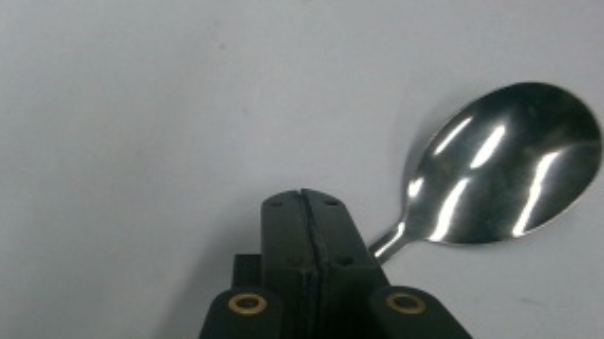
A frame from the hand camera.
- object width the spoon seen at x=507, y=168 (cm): 3.4
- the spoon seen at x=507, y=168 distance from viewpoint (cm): 11.9
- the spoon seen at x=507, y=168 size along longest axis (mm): 55
